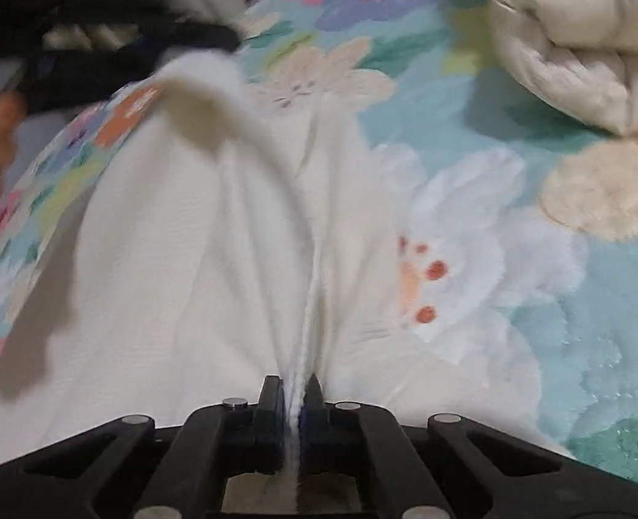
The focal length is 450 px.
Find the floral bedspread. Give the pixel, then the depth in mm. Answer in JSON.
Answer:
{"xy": [604, 300], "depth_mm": 126}

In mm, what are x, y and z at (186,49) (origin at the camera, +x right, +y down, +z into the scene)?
(-68, -111, 214)

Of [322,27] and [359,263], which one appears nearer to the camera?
[359,263]

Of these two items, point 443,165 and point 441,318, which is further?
point 443,165

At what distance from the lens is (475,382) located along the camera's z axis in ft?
0.43

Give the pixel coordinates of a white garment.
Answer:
(176, 250)

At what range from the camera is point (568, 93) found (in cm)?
15.8

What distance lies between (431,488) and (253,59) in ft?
1.48

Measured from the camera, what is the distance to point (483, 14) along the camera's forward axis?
27.5 cm

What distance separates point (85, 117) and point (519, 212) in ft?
2.86

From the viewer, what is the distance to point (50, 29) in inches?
5.56

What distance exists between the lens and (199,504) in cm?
5.8

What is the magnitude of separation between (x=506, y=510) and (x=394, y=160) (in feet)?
0.63

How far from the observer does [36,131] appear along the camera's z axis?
125.0 centimetres

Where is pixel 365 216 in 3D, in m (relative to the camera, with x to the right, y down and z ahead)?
(0.020, -0.019, 0.197)

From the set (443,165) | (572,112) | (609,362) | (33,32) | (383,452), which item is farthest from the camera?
(443,165)

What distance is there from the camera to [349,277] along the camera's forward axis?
0.17 meters

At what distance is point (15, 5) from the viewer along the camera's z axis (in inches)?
4.71

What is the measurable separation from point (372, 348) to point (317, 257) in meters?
0.04
